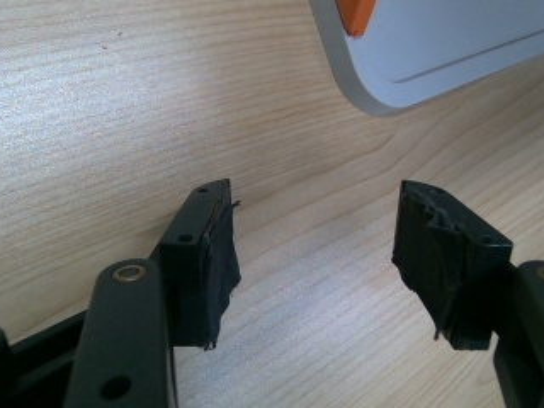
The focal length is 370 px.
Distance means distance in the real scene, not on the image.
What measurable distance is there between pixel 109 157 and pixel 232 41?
0.179 ft

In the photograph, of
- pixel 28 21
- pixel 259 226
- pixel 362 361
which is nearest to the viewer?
pixel 28 21

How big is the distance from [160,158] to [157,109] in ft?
0.049

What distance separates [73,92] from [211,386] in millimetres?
100

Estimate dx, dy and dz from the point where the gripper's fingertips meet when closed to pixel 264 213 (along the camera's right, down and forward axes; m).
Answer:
(-0.015, 0.001, 0.017)

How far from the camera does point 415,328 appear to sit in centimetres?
16.0

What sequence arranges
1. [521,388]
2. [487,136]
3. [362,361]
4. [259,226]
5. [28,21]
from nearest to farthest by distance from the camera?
[521,388], [28,21], [259,226], [362,361], [487,136]

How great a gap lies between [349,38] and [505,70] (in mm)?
105

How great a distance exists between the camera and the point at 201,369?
12.0 cm

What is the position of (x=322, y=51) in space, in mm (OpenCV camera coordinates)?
(19, -57, 137)

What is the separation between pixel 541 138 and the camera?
0.196 m

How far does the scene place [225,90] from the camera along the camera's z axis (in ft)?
0.400

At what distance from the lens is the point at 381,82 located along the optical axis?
0.443 ft

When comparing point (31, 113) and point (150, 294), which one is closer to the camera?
point (150, 294)

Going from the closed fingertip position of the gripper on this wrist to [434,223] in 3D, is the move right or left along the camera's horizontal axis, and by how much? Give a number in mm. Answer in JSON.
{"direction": "right", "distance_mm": 25}

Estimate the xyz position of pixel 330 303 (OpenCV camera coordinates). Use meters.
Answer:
(0.022, 0.038, 0.141)

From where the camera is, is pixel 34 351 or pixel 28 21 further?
pixel 28 21

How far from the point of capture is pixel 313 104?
13.6cm

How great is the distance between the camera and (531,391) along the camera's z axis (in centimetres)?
6.2

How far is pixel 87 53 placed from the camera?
10.5cm

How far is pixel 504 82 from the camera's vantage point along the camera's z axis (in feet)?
0.595

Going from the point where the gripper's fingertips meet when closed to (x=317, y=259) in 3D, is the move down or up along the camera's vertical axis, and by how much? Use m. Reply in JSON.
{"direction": "down", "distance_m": 0.019}

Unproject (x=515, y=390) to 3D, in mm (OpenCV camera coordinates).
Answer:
(44, 33, 64)

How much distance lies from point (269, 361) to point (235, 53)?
0.107 metres

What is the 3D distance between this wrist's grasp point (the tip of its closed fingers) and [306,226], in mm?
25

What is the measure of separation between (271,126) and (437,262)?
2.84 inches

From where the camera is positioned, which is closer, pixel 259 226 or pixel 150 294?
pixel 150 294
